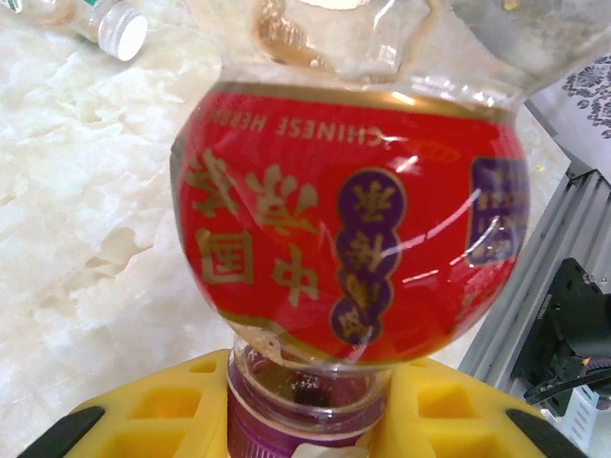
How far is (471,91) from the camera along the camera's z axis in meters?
0.057

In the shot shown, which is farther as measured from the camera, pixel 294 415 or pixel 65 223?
pixel 65 223

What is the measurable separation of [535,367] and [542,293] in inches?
3.87

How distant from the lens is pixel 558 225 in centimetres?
53.0

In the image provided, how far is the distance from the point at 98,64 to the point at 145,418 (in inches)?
13.12

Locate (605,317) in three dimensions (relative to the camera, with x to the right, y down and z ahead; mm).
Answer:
(308, 86, 373)

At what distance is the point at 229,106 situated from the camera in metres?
0.060

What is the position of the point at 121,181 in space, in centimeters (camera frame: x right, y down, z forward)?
(-13.6, -3.9, 28.6)

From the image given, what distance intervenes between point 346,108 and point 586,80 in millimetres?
671

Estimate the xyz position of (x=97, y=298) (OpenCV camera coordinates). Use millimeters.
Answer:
(-137, 45, 254)

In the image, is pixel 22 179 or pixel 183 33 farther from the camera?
pixel 183 33

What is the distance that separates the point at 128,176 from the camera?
28.9 centimetres

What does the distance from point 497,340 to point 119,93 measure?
438 millimetres

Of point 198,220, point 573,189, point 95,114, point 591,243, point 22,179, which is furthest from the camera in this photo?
point 573,189

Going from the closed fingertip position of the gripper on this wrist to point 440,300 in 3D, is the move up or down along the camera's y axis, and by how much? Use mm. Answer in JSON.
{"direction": "up", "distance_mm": 24}

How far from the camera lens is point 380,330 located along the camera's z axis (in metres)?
0.056

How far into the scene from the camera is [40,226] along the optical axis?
0.833 ft

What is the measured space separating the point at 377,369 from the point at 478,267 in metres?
0.023

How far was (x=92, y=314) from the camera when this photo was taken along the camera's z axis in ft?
0.819

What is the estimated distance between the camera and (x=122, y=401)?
0.065 metres

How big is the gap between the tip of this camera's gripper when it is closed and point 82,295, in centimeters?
21.5

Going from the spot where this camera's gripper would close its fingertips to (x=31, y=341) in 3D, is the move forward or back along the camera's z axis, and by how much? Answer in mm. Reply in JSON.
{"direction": "forward", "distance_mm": 138}

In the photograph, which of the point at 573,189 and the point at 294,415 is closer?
the point at 294,415

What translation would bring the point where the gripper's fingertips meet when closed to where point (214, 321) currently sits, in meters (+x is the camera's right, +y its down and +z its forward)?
(-0.064, 0.032, 0.187)

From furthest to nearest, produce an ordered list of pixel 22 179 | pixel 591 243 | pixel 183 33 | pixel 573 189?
pixel 573 189 > pixel 591 243 > pixel 183 33 > pixel 22 179

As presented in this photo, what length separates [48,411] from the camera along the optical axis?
0.734ft

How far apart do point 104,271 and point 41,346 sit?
0.192 ft
